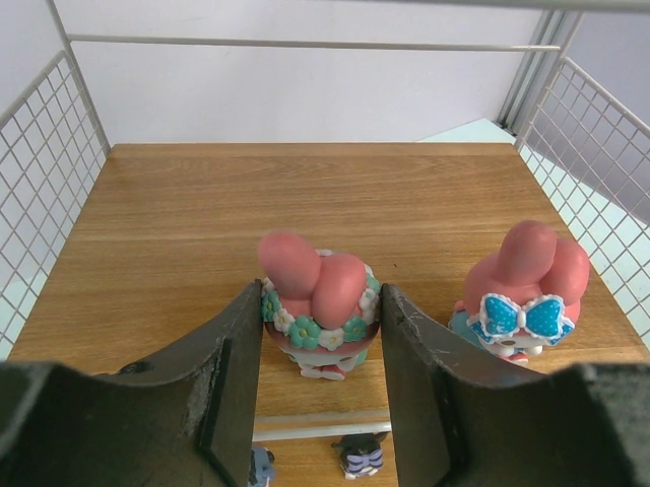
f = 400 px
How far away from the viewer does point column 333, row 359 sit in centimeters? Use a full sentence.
The photo places point column 333, row 359 at a depth of 14.0 cm.
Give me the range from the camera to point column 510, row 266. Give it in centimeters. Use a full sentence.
Looking through the camera, point column 510, row 266 is about 13.7 cm away.
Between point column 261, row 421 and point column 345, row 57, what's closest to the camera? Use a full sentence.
Comparing how far point column 261, row 421 and point column 345, row 57 are from the camera, the nearer is point column 261, row 421.
